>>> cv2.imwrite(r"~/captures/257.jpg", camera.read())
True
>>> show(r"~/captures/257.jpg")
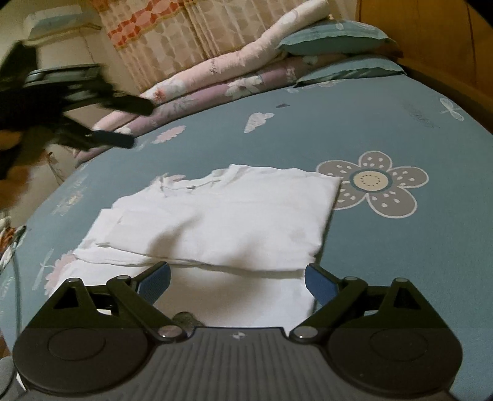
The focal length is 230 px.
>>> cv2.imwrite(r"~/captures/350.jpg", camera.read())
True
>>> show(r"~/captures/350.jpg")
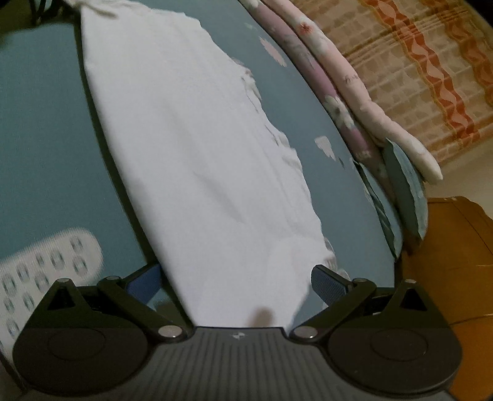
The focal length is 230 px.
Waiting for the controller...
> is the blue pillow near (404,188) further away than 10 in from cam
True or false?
true
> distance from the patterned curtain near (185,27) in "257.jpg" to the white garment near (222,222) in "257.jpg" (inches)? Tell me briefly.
roughly 96.0 in
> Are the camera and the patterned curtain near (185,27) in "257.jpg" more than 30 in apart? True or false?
true
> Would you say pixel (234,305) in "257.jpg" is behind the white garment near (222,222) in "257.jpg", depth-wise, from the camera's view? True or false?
false
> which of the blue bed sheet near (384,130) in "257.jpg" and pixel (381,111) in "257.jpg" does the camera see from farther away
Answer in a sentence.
That would be pixel (381,111) in "257.jpg".
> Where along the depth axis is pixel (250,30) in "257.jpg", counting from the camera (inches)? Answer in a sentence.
Pixel (250,30) in "257.jpg" sits about 65.4 in away.
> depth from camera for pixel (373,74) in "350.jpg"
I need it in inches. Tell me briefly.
63.7 in.
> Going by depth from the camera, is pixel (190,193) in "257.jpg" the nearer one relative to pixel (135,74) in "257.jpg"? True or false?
true
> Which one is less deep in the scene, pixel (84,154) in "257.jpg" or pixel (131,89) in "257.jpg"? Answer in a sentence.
Pixel (84,154) in "257.jpg" sits closer.
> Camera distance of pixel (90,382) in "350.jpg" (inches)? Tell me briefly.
Estimated at 1.2 in.
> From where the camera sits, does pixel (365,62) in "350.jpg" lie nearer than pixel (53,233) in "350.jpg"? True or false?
false
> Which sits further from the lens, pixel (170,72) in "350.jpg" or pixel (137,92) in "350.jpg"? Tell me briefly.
Pixel (170,72) in "350.jpg".
